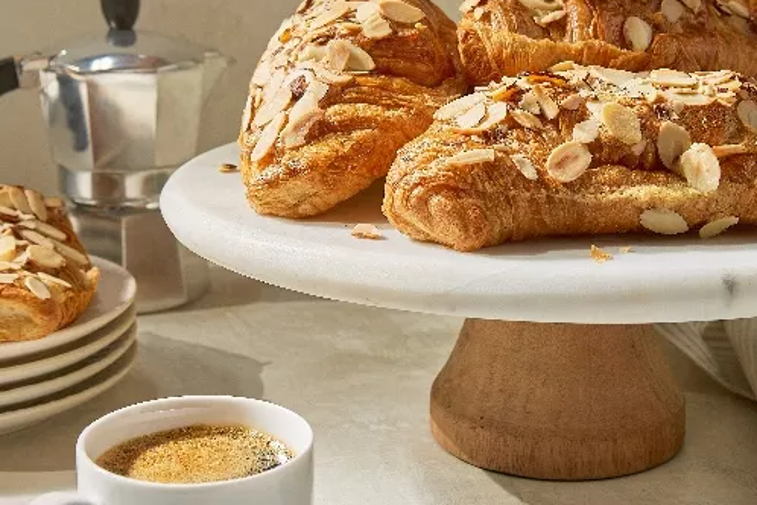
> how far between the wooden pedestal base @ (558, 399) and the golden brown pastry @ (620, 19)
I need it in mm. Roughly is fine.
153
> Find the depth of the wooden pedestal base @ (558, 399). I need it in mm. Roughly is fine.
759
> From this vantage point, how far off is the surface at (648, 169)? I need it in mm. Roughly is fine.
693
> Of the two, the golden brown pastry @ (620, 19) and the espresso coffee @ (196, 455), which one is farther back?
golden brown pastry
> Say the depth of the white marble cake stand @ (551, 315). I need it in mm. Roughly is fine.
635
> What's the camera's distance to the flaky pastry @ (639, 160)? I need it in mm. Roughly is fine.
693
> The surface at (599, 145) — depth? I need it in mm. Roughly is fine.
690
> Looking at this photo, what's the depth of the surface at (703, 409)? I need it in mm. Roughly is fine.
841
